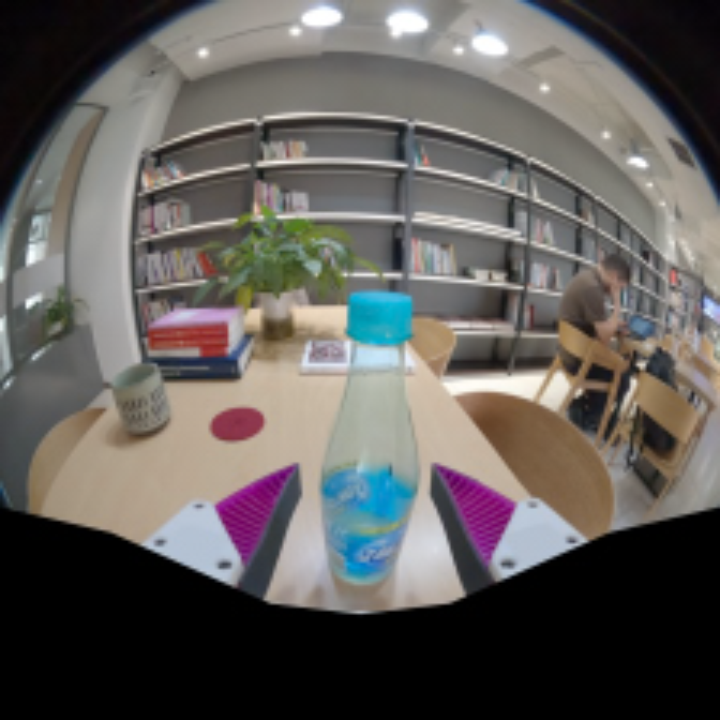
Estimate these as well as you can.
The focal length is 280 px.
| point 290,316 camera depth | 77.6 cm |
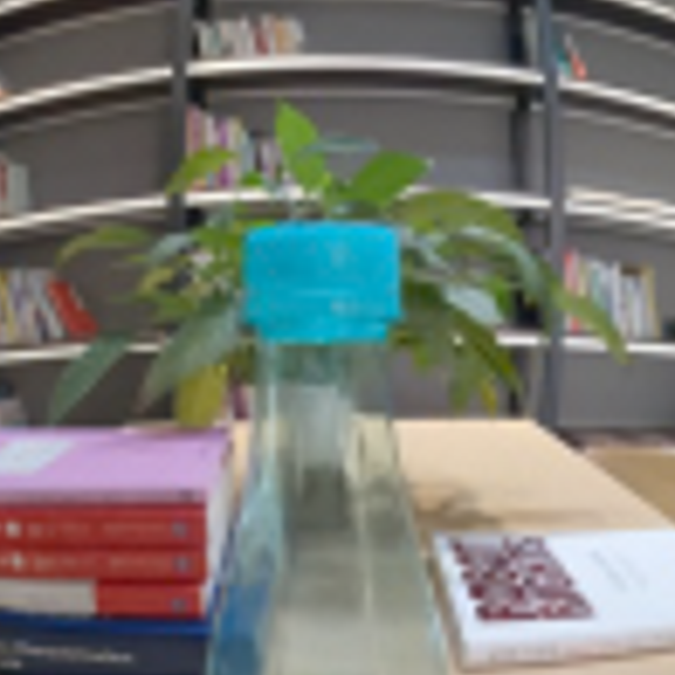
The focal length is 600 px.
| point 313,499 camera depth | 11.0 cm |
